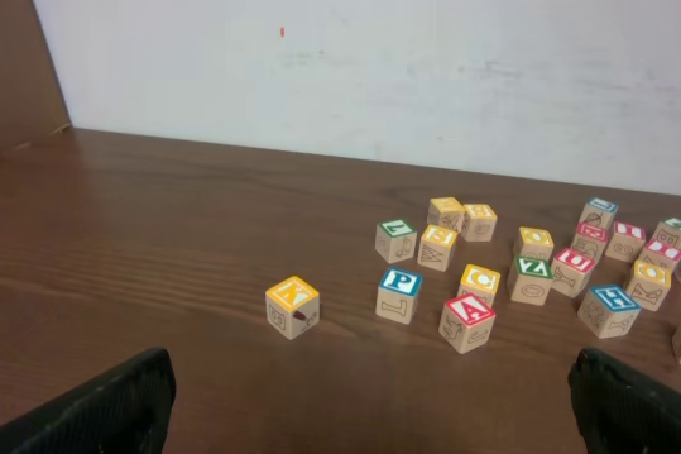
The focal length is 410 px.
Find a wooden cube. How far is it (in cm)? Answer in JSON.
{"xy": [292, 296], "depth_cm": 30.6}
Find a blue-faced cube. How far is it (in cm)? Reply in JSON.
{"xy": [401, 282], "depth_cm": 33.1}
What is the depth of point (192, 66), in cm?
58.1
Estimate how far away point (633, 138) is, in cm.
56.1
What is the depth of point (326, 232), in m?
0.440
